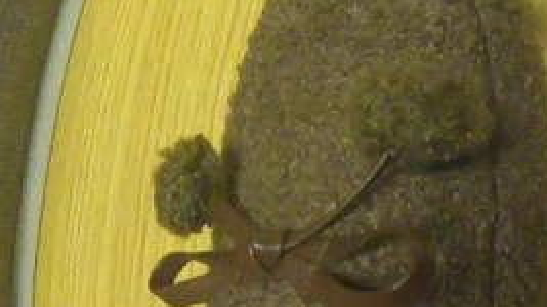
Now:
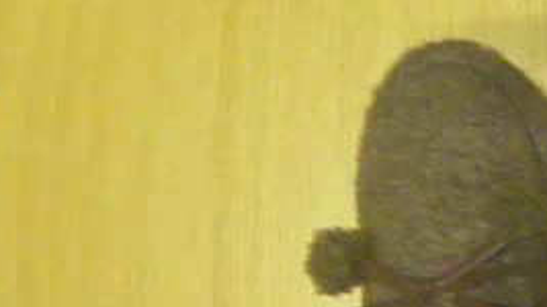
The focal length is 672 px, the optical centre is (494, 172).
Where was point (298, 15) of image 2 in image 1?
out of view
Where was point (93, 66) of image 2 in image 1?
out of view
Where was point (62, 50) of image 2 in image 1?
out of view
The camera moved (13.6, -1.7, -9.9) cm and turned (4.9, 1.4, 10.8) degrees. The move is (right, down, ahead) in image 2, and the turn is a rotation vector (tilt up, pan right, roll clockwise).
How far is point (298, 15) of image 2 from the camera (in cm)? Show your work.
Same point in image 1: out of view, so can't triangulate
Depth by eye ~ 30.6 cm
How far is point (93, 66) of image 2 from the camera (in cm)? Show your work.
Same point in image 1: out of view, so can't triangulate
Depth by eye ~ 32.1 cm
